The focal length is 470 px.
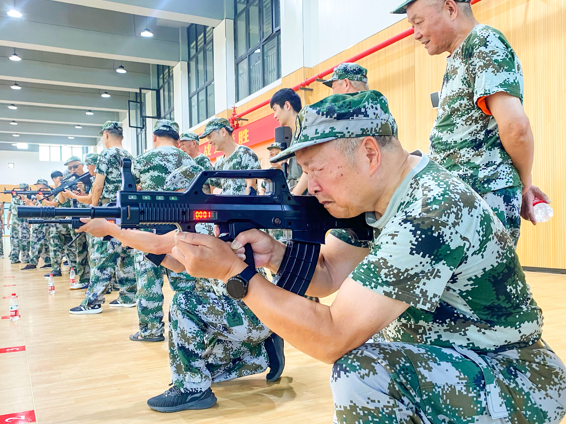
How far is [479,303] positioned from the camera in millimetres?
1015

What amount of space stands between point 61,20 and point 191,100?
148 inches

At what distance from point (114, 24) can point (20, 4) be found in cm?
211

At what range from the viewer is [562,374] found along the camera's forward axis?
1042 millimetres

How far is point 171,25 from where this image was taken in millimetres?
12648

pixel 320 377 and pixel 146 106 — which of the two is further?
pixel 146 106

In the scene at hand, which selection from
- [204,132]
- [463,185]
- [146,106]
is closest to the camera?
[463,185]

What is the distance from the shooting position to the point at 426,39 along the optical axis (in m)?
1.65

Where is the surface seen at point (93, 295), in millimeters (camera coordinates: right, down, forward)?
(-1684, 746, 4127)

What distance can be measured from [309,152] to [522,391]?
685 mm

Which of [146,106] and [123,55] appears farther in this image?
[146,106]

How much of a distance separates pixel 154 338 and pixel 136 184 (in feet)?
3.85

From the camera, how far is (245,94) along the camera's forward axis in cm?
1056

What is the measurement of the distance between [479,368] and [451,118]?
0.92m

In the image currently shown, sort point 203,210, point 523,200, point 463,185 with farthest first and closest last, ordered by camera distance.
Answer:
point 523,200, point 203,210, point 463,185

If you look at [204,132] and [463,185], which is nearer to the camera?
[463,185]

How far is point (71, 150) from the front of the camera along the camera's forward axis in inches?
958

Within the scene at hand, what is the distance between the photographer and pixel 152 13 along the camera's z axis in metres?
9.58

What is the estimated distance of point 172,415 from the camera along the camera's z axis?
1834 millimetres

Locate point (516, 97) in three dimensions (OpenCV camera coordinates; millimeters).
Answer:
(717, -351, 1439)

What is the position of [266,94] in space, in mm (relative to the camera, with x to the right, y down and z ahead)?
(-338, -2375, 9377)

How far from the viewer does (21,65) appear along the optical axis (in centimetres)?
1275

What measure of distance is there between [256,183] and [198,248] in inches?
127
